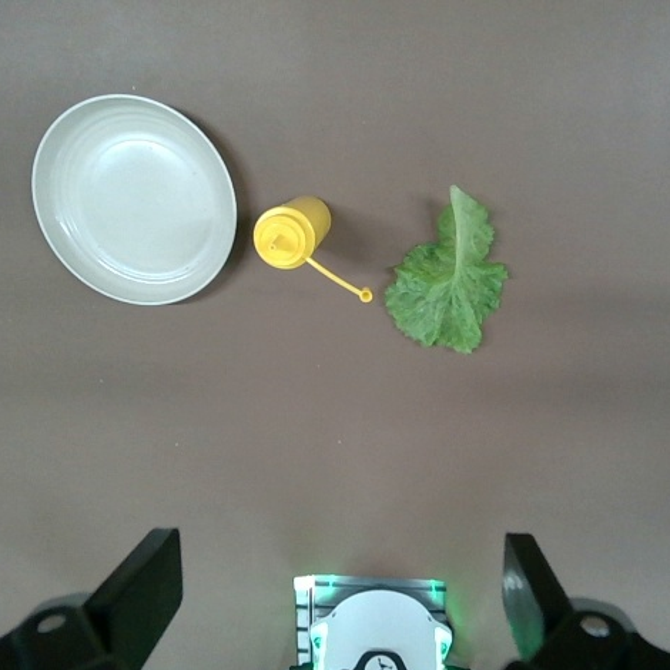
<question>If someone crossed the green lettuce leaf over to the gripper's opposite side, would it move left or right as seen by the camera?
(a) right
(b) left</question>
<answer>(b) left</answer>
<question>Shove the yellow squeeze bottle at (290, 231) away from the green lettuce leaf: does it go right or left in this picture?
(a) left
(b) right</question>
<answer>(a) left</answer>
